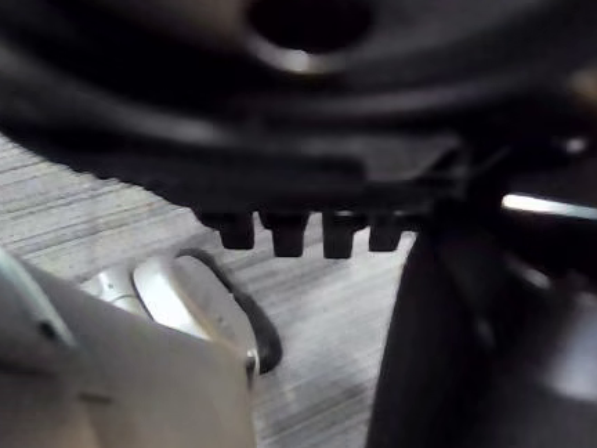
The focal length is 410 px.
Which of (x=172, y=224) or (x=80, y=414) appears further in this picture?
(x=172, y=224)

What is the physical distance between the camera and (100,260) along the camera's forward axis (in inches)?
21.82

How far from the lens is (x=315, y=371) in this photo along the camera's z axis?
0.616m

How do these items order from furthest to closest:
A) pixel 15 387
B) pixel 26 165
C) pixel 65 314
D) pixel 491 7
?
pixel 26 165 > pixel 65 314 > pixel 15 387 > pixel 491 7

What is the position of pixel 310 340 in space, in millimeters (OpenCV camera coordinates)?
(18, 178, 613)

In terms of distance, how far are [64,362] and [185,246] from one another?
1.641 feet

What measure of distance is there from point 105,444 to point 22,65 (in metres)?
0.072

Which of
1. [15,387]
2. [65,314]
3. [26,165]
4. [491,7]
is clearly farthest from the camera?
[26,165]

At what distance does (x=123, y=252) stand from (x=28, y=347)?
0.515 metres

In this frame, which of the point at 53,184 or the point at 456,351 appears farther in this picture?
the point at 53,184

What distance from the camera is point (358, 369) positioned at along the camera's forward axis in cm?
63.1

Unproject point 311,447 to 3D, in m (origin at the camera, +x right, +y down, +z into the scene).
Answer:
(0.021, 0.352, 0.619)

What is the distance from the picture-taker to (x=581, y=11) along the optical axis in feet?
0.126

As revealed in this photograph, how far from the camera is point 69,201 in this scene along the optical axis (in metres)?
0.546

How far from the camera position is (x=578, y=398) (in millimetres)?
39

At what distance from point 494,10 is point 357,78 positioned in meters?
0.014

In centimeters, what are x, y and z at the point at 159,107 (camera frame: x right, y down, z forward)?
(-1.5, -1.3, 4.8)

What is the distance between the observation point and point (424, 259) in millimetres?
60

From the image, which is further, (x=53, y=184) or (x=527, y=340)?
(x=53, y=184)

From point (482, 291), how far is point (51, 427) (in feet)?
0.249

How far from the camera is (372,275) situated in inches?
24.84

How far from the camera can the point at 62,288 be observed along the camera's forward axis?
0.350 feet

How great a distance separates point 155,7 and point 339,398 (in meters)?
0.659
